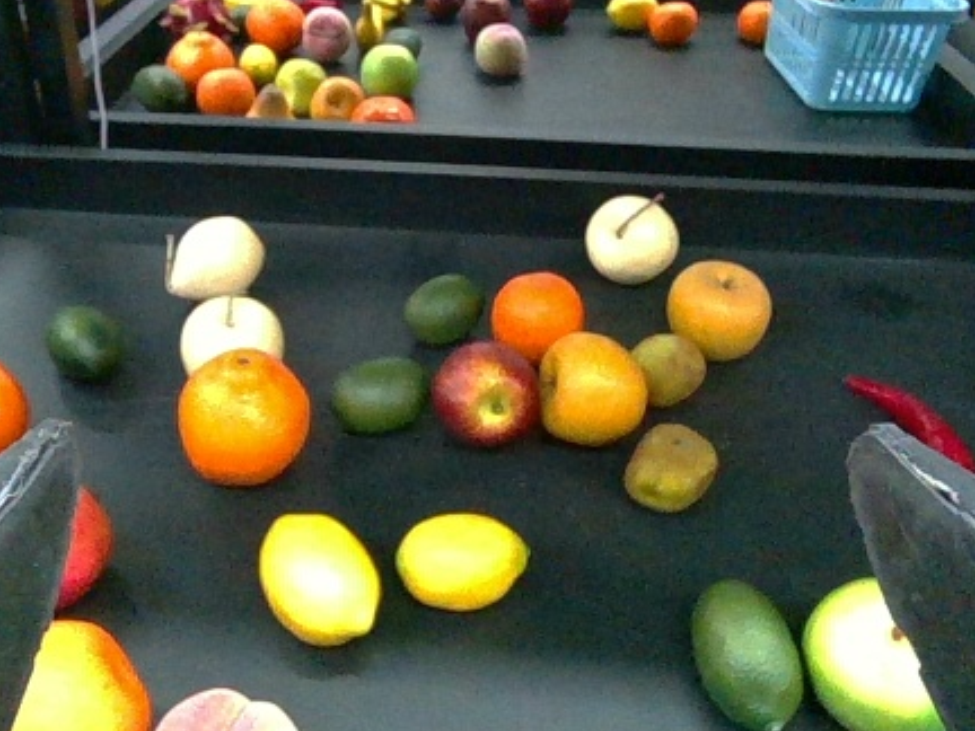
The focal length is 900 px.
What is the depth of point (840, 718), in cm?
49.4
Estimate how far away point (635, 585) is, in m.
0.588
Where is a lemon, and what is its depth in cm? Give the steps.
Position in the image: (463, 560)
Edge pixels: (396, 562), (526, 562)
Size in pixels = 526 - 396 = 130 px
Actual size ~ 8.3 cm
Distance from the camera = focal length * actual size / size in pixels = 900 * 8.3 / 130 = 57.5 cm
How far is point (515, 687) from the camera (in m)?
0.531
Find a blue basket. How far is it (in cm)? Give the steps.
Position in the image: (858, 32)
Edge pixels: (773, 12), (967, 12)
Size in pixels = 967 - 773 = 194 px
Actual size ~ 30.3 cm
Distance from the camera = focal length * actual size / size in pixels = 900 * 30.3 / 194 = 140.6 cm
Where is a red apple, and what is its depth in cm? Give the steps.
Position in the image: (486, 393)
Edge pixels: (432, 394), (538, 394)
Size in pixels = 538 - 432 = 106 px
Actual size ~ 8.0 cm
Distance from the camera = focal length * actual size / size in pixels = 900 * 8.0 / 106 = 67.9 cm
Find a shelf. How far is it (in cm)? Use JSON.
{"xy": [612, 696], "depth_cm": 52.5}
